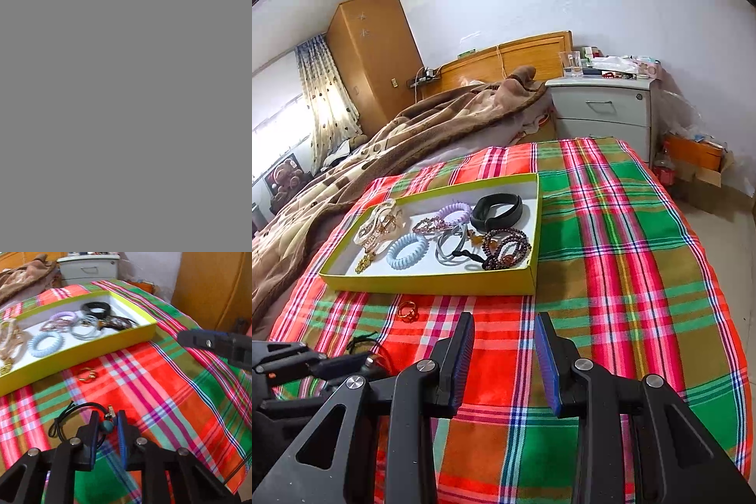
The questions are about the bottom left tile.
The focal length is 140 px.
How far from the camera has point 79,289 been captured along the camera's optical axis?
1.035ft

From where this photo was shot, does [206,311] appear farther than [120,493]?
Yes

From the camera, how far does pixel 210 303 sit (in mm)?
688

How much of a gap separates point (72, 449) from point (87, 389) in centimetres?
8.8

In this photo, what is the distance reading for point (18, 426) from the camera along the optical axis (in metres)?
0.11

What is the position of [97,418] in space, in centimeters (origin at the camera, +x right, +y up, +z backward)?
(-2.2, -3.2, -10.3)

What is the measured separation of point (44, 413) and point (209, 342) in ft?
0.59

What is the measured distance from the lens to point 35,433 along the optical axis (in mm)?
110

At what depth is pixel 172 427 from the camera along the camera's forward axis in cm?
13.5

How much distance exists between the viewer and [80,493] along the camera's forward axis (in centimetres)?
8.5

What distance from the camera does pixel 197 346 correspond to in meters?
0.12

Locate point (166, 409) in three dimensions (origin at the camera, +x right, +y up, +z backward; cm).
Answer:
(4.6, -3.5, -14.7)

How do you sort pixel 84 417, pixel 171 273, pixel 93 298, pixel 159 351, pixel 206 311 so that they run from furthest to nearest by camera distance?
1. pixel 171 273
2. pixel 206 311
3. pixel 93 298
4. pixel 159 351
5. pixel 84 417

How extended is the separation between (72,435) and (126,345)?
0.14m

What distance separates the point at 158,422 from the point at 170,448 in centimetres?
3.1

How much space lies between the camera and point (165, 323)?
0.26 meters

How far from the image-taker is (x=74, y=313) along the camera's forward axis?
0.23m

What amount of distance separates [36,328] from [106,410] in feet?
0.67

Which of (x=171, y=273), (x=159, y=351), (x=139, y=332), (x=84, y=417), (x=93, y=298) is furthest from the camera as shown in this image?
(x=171, y=273)

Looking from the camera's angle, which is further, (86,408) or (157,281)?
(157,281)

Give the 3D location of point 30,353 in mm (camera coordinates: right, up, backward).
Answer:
(-136, 36, -161)

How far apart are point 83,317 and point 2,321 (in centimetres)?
23.9
